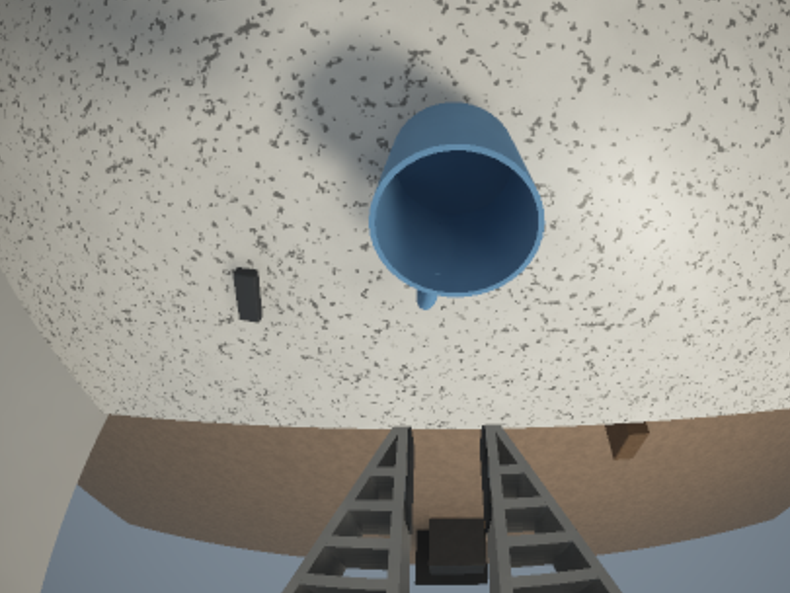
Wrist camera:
Would the gripper still be short of the block after advancing 300 mm in the direction it points? Return a boolean.
False
Would the gripper still be short of the mug after advancing 300 mm in the direction it points? Return a boolean.
False
Would the gripper still be short of the spot at <361, 168> after advancing 300 mm in the direction it points? Return a boolean.
False
Would the gripper still be short of the spot at <465, 174> after advancing 290 mm in the direction it points? Return a boolean.
False
Would the gripper still be short of the spot at <670, 10> after advancing 100 mm in the direction it points? Return a boolean.
True
how much to nudge the hand left or right for the mug
A rough figure will do.
Around 10 mm right.
I'm aiming for the block: left or right from here?
Should be left.
